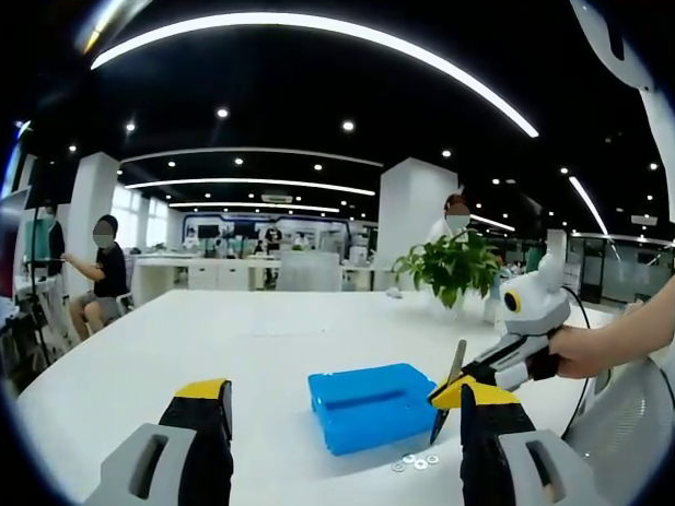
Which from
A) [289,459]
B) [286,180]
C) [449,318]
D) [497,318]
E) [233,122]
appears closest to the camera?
[289,459]

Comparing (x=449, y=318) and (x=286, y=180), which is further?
(x=286, y=180)

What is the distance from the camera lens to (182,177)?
4037 millimetres

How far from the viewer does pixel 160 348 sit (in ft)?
1.24

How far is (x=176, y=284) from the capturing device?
3.19 metres

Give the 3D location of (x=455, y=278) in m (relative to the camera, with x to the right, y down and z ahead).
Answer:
(0.390, 0.078, 0.690)

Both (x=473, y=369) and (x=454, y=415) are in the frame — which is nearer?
(x=473, y=369)

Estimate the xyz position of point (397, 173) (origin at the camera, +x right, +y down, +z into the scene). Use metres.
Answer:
(1.002, -1.370, 3.663)

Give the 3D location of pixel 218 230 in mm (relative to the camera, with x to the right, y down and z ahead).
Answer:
(-2842, -591, 4972)

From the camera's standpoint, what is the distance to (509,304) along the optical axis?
0.20 metres

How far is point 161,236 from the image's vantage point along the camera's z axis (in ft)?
15.39

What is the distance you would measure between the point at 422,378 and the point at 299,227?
4968 mm

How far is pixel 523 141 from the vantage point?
7.254ft

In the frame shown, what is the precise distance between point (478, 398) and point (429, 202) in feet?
11.98

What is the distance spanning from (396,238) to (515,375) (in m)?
3.51

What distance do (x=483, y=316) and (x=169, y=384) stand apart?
1041 mm

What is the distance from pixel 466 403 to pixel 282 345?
48.5cm

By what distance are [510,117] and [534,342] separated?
7.814 feet

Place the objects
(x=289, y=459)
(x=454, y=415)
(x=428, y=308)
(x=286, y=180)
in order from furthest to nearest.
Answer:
(x=286, y=180)
(x=428, y=308)
(x=454, y=415)
(x=289, y=459)

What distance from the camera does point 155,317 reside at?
0.55 m

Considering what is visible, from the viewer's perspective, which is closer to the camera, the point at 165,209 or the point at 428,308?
the point at 428,308

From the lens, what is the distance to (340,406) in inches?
11.16

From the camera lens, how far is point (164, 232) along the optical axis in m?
4.81
